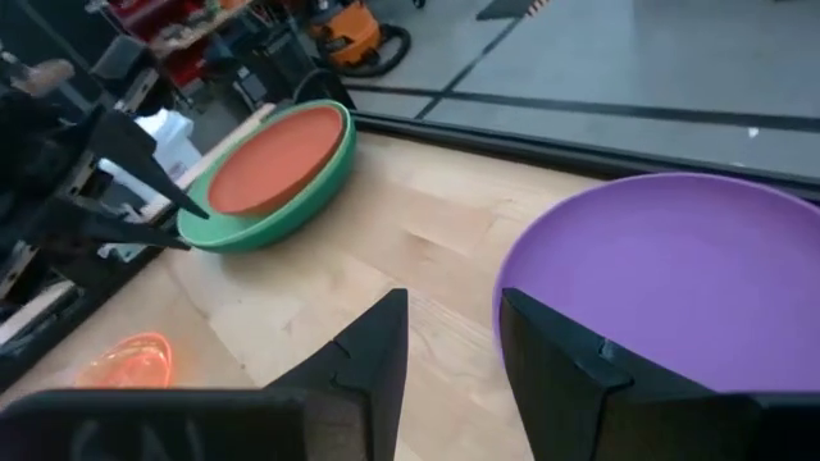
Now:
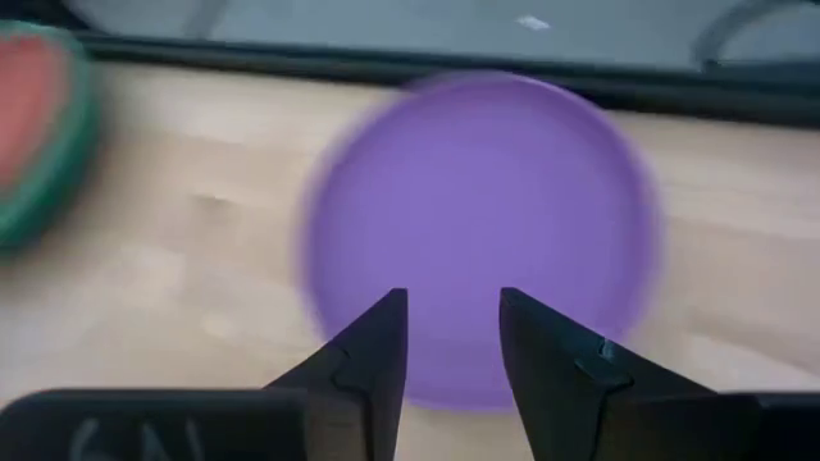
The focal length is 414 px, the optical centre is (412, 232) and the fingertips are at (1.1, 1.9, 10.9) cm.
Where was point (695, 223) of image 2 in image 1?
out of view
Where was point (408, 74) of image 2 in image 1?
[619, 167]
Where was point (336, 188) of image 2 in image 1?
[535, 247]
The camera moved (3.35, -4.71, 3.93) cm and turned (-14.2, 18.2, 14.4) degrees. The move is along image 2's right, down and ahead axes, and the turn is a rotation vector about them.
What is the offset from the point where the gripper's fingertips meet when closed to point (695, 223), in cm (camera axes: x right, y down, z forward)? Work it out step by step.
Match in image 1: out of view, so can't triangulate
Estimated depth ≈ 21.5 cm
Right of the camera ≈ 14.9 cm
Down from the camera ≈ -0.5 cm
Offset = (right, down, depth) - fingertips = (14.9, -0.5, 21.5) - (1.1, 1.9, 10.9) = (13.8, -2.4, 10.6) cm
If I closed now, would that point be between the fingertips? no
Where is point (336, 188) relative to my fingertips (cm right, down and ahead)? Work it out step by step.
Match in image 1: (535, 247)
Lens distortion: small
Without the rotation = (535, 247) rotated by (14.2, -18.2, -14.4) degrees = (389, 130)
Disparity in y = 130 - 188 = -58 px
Pixels from centre = 130 - 232 = -102 px
Depth = (focal length * move down - pixels from centre * move ahead) / disparity = (414 * (-4.71) - (-102) * 3.93) / (-58) = (-1949.94 - (-400.86)) / (-58) = -1549.08 / (-58) = 26.7 cm
Right of the camera = (x - centre x) * depth / focal length = (336 - 412) * 26.7 / 414 = -4.9 cm
Down from the camera = (y - centre y) * depth / focal length = (188 - 232) * 26.7 / 414 = -2.8 cm
Offset = (right, down, depth) - fingertips = (-4.9, -2.8, 26.7) - (1.1, 1.9, 10.9) = (-6.0, -4.7, 15.8) cm
If I closed now, would that point be between the fingertips? no
